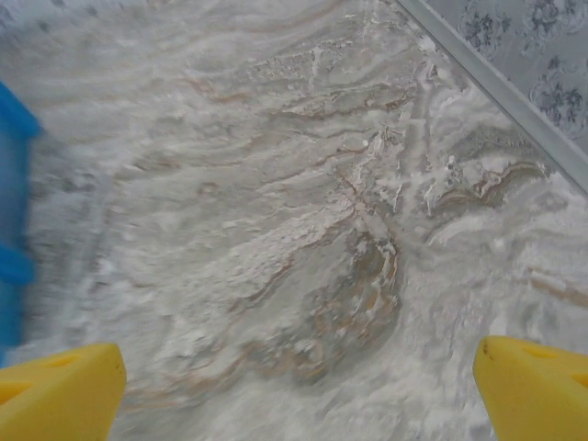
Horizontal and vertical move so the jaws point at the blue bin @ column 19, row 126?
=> Left by 22.4 centimetres, then up by 1.8 centimetres.
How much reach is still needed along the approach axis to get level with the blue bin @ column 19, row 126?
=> ~22.5 centimetres.
